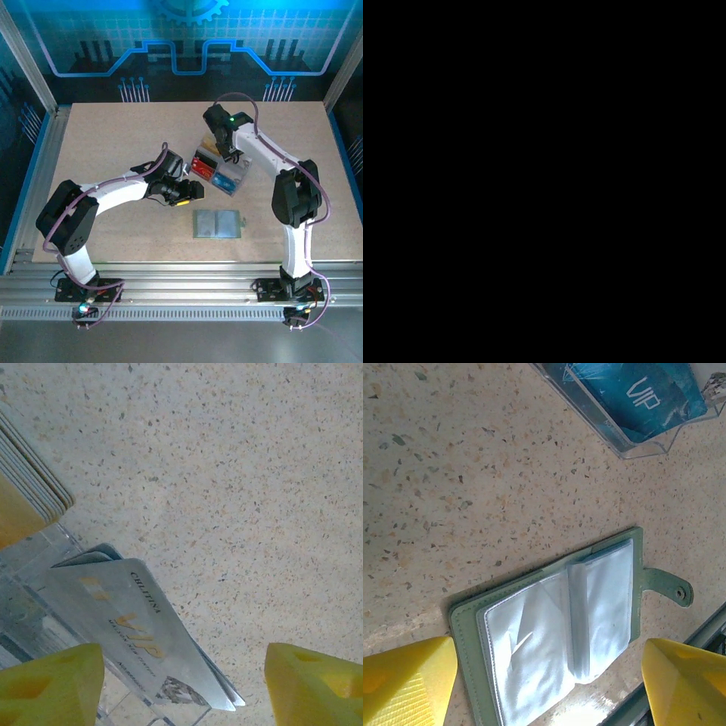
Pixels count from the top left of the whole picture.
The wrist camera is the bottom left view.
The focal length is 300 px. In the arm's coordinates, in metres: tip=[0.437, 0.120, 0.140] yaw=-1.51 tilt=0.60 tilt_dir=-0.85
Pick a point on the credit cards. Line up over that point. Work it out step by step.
Credit cards: at (126, 628)
Where the gripper would land: (162, 638)
Gap right in the image ~ -0.009 m
Gap up in the image ~ 0.001 m
Image right, in the arm's axes = (cos(yaw), sin(yaw)) = (cos(-1.51), sin(-1.51)) = (0.061, -0.998)
Image up, in the arm's axes = (-sin(yaw), cos(yaw)) = (0.998, 0.061)
Move = gap right * image right + gap up * image up = -0.009 * (0.061, -0.998) + 0.001 * (0.998, 0.061) = (0.000, 0.009) m
New position = tip + move = (0.437, 0.120) + (0.000, 0.009) = (0.437, 0.129) m
Distance to move = sqrt(0.000**2 + 0.009**2) = 0.009 m
Lined up before moving (within 0.02 m)? 0.009 < 0.02, so yes
